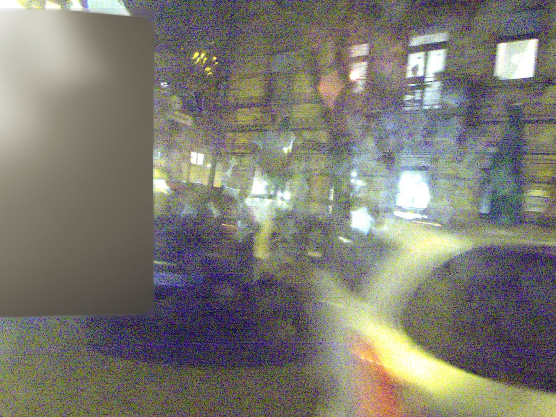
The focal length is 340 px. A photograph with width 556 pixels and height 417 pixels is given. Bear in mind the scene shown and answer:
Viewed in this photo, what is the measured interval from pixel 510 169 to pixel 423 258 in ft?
25.3

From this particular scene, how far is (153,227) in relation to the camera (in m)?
3.17

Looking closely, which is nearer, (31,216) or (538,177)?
(31,216)

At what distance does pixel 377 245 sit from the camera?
2.12 meters

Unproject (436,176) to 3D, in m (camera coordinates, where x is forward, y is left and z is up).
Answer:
(10.46, -4.81, 0.94)

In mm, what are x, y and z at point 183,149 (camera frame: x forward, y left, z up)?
(10915, 3002, 1783)

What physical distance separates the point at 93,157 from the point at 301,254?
97.4ft

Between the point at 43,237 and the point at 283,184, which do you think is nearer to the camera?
the point at 43,237

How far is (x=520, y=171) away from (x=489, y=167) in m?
2.39

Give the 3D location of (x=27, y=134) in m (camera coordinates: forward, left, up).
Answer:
(29.67, 21.62, 6.15)

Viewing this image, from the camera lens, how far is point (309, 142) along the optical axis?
9.07 meters

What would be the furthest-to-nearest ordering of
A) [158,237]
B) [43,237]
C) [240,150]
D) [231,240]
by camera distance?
1. [240,150]
2. [43,237]
3. [231,240]
4. [158,237]

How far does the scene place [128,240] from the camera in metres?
3.14

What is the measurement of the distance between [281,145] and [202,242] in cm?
827

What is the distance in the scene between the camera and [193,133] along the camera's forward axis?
32.9ft

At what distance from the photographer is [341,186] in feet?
29.3

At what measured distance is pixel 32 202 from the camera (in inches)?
174

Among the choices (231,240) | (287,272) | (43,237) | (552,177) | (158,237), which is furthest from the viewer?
(552,177)

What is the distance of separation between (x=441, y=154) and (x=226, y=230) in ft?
29.0

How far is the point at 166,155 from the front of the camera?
1109cm

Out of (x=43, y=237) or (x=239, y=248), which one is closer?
(x=239, y=248)

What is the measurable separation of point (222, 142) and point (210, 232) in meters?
12.7

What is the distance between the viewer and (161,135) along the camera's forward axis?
1044 centimetres
